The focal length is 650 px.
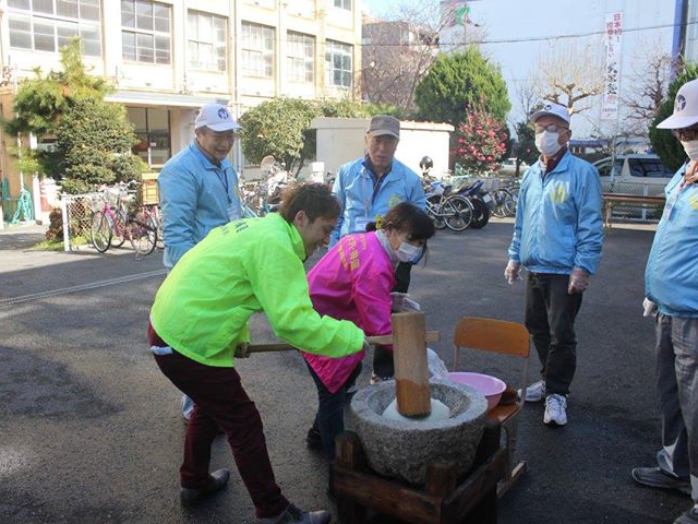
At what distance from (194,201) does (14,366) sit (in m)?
2.60

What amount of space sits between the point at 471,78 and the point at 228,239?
2442cm

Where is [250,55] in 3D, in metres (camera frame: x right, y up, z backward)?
(-3.74, 7.82, -24.64)

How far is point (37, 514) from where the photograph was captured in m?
3.12

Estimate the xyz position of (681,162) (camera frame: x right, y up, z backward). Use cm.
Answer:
(655, 197, -1288)

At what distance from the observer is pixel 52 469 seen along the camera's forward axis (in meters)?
3.56

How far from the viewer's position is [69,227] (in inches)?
463

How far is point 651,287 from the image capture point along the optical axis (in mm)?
3079

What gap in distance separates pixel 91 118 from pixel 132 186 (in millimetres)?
1448

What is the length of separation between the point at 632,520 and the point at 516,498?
53 cm

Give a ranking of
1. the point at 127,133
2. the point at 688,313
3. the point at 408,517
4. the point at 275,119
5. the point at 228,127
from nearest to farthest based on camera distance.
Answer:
the point at 408,517
the point at 688,313
the point at 228,127
the point at 127,133
the point at 275,119

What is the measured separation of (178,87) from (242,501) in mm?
20875

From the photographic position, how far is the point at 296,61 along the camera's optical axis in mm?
26602

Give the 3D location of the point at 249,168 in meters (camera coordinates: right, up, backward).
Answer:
(-3.63, 3.39, -23.69)

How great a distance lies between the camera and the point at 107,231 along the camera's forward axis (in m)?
11.1

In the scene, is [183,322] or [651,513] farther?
[651,513]

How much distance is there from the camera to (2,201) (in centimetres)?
1703

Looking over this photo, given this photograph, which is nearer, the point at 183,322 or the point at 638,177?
the point at 183,322

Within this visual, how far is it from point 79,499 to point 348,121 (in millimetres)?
18829

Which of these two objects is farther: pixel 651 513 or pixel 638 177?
pixel 638 177

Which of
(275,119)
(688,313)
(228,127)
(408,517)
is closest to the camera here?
(408,517)

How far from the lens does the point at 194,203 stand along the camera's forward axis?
3829 mm

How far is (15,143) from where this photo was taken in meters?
15.1
